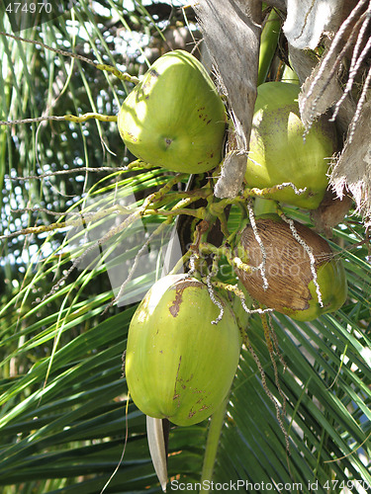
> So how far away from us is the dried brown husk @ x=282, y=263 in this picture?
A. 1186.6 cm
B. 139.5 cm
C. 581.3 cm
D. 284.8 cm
B
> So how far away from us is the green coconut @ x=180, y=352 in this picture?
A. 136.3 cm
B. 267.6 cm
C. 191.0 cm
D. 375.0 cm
A
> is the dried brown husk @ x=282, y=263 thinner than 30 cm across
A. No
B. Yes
B
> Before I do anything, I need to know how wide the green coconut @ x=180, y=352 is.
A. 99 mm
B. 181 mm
B
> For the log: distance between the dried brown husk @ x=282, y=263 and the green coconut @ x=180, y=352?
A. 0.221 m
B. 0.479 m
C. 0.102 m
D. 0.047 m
A
